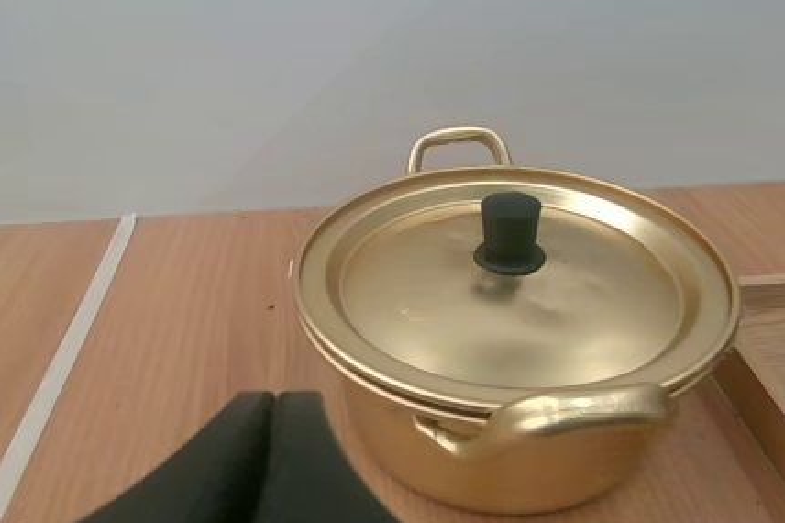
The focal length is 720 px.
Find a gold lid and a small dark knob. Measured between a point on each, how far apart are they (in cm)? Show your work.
Gold lid: pixel (633, 301), depth ≈ 26.2 cm
Small dark knob: pixel (510, 254), depth ≈ 27.2 cm
Gap across the image ≈ 4.7 cm
Depth gap = 27.2 - 26.2 = 1.0 cm
Distance = √(gap across the image² + depth gap²) = √(4.7² + 1.0²) = 4.8 cm
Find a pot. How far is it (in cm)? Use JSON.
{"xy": [516, 320], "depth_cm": 25.3}
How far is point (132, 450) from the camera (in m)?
0.31
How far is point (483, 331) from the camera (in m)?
0.25
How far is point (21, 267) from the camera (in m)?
0.44
